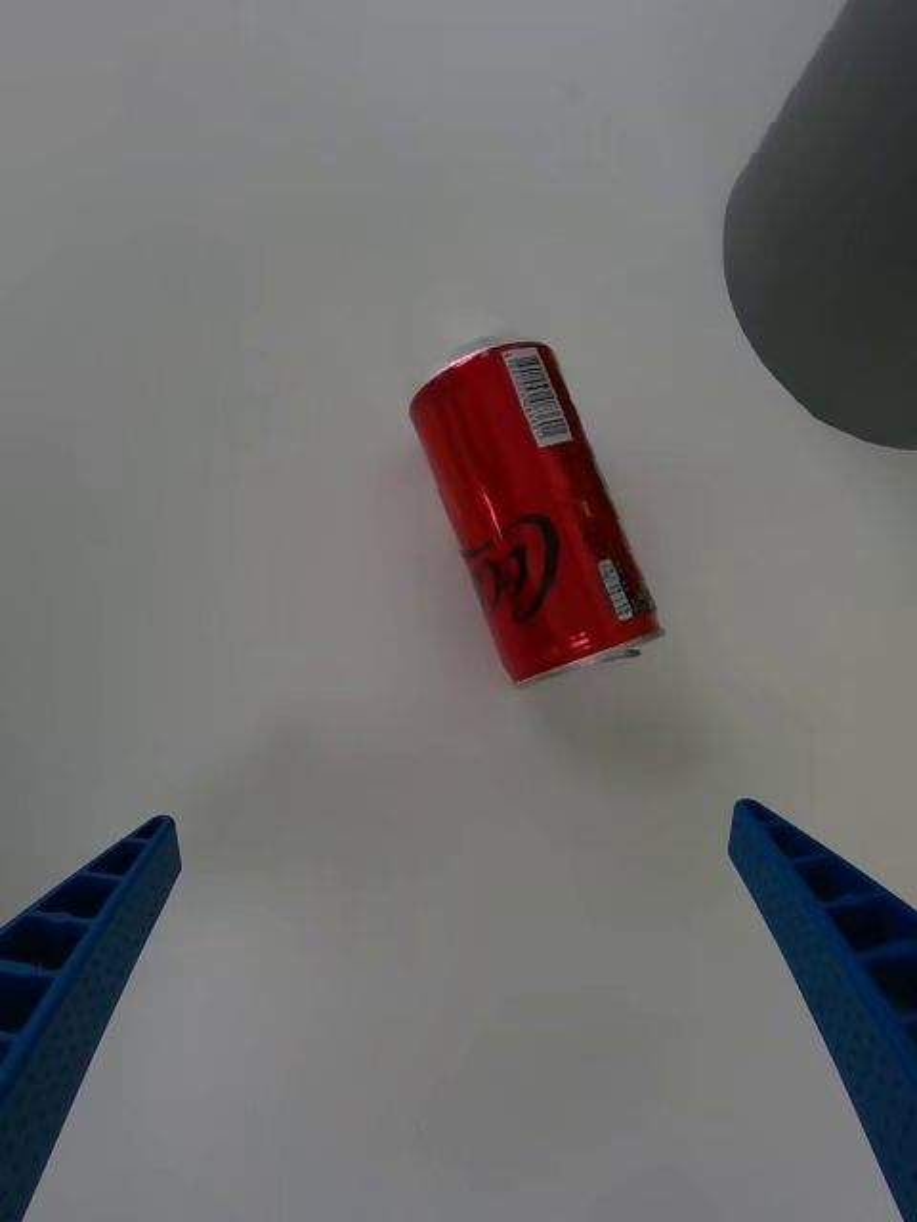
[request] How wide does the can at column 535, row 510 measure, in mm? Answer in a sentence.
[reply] From the image, the width of the can at column 535, row 510 is estimated at 49 mm.
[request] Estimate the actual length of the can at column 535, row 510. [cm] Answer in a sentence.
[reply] End to end, the can at column 535, row 510 spans about 10.1 cm.
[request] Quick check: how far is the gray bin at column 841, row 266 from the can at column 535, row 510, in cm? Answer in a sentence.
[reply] As the crow flies, the gray bin at column 841, row 266 to the can at column 535, row 510 is 14.1 cm.
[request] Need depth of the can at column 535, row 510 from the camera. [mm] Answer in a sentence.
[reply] The range from the camera to the can at column 535, row 510 is 223 mm.
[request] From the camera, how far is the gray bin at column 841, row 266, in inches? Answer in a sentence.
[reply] In camera coordinates, the gray bin at column 841, row 266 has a depth of 9.9 in.
